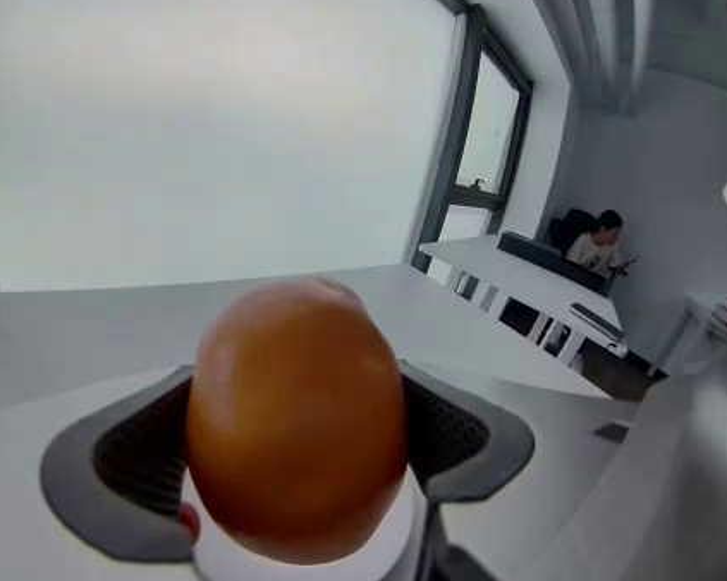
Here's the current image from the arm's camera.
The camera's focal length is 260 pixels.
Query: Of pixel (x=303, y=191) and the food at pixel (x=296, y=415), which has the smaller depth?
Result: The food at pixel (x=296, y=415).
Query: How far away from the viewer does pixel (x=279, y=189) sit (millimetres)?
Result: Approx. 686 millimetres.
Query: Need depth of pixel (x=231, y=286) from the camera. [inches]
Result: Approx. 13.9 inches.
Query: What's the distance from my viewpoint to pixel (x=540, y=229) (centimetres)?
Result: Approx. 169.7 centimetres.
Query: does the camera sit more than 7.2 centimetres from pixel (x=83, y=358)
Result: Yes.
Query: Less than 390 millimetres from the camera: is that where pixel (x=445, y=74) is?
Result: No.
